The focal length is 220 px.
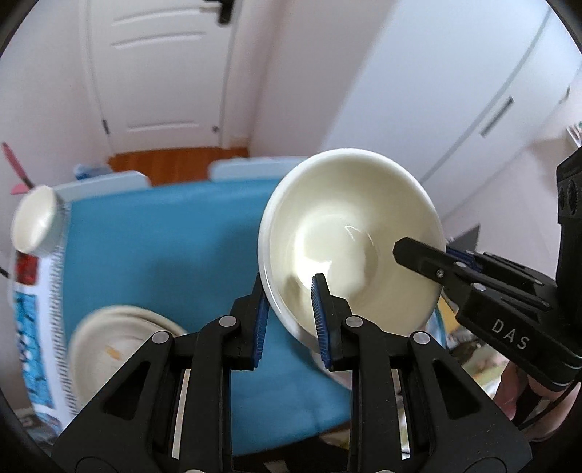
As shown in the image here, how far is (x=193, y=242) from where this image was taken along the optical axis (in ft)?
0.876

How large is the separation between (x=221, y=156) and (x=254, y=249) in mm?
1184

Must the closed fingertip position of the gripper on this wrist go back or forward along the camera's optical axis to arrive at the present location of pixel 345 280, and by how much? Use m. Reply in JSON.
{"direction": "forward", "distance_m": 0.031}

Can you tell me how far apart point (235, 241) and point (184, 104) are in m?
1.012

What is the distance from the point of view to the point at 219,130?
1.113 m

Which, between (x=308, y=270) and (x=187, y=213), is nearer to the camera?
(x=308, y=270)

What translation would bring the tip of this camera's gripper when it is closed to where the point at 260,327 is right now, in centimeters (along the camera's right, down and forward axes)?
(-1.2, 0.2, -4.6)

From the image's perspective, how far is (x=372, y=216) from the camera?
161mm

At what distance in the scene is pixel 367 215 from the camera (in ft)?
0.529

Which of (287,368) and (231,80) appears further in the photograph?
(231,80)

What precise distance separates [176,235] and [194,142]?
43.21 inches

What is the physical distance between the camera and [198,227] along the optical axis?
281 mm

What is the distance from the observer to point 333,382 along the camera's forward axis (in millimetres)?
221

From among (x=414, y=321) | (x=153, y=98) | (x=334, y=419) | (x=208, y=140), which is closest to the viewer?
(x=414, y=321)

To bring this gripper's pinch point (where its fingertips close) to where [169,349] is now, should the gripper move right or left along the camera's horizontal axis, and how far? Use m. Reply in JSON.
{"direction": "left", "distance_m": 0.042}

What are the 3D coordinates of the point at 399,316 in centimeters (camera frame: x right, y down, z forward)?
(7.7, 5.7, 13.8)

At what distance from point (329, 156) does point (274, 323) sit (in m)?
0.195

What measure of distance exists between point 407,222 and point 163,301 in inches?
10.12

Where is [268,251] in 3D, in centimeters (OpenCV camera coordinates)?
(-1.0, 0.8, 10.8)

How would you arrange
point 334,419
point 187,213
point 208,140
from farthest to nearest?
point 208,140
point 187,213
point 334,419

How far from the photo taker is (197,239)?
271 millimetres

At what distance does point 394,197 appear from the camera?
0.481ft

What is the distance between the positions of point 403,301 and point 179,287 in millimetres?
231

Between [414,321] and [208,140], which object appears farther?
[208,140]

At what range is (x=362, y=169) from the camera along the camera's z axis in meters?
0.137

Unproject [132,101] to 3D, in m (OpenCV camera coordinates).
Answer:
(-0.790, -0.677, 0.755)

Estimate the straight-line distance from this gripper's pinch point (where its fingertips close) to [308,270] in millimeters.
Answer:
30
